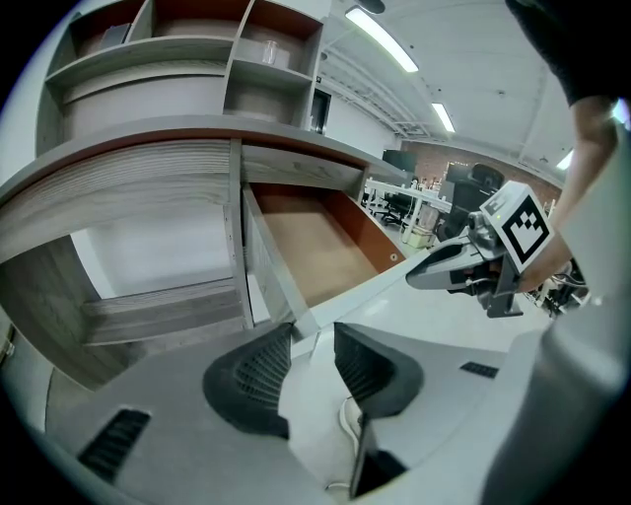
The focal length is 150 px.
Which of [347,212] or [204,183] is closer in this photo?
[204,183]

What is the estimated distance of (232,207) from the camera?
155 mm

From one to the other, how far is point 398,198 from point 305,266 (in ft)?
9.505

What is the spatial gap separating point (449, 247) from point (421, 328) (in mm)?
913

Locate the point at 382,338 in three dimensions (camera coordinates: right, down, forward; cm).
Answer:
(4.0, 5.1, 7.6)

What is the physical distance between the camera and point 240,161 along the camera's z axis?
13.7cm

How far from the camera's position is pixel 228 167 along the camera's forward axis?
0.431 ft

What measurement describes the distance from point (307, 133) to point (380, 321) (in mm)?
961

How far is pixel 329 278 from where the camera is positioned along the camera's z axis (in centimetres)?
19.9

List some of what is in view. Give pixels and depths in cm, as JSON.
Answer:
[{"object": "drawer", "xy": [316, 247], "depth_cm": 22.7}]

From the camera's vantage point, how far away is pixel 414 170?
1761mm

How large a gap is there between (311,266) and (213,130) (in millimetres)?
183

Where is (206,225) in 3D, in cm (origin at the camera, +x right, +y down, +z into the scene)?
(-34.4, -8.5, 41.0)

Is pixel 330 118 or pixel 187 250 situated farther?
pixel 330 118

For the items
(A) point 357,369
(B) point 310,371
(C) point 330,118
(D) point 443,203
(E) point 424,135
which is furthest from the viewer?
(E) point 424,135

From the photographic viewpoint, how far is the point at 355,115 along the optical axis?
2864mm

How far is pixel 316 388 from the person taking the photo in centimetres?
45.1

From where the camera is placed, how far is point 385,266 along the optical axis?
0.737 feet
